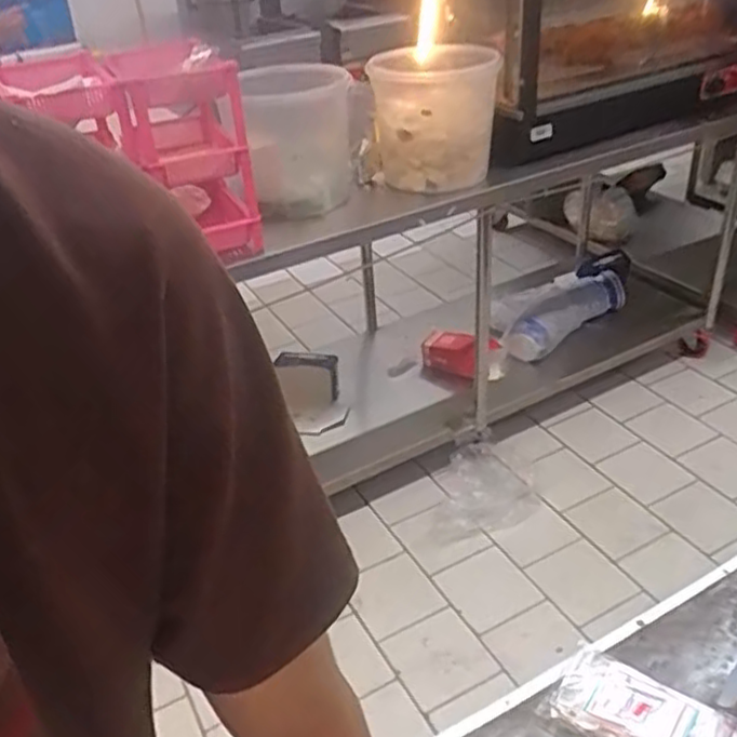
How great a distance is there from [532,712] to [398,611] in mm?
1134

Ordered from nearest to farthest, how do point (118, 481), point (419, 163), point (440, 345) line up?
point (118, 481), point (419, 163), point (440, 345)

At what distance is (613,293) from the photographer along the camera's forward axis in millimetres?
2242

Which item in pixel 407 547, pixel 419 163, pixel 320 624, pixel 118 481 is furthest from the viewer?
pixel 407 547

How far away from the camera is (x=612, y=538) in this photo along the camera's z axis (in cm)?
186.7

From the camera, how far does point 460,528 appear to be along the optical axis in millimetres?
1949

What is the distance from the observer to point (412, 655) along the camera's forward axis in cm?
171.5

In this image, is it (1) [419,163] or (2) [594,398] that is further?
(2) [594,398]

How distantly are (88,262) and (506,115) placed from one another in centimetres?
162.5

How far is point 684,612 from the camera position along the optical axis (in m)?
0.796

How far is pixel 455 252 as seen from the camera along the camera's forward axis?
9.295 ft

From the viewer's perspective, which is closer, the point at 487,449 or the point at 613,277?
the point at 487,449

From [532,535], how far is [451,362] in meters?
0.546

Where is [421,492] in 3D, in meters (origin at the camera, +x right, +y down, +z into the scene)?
(0.150, 0.346, 2.106)

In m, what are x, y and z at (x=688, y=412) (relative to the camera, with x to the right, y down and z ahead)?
(0.979, 0.134, 2.301)

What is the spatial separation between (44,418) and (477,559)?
5.677ft

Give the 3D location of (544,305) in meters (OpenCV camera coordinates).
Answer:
(0.530, -0.191, 2.273)

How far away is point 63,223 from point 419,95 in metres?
1.557

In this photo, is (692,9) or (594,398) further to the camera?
(594,398)

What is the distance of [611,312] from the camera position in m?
2.215

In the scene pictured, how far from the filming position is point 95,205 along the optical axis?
22.9 cm

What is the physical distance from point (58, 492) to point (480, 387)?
186.4cm

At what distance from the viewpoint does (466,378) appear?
6.985ft
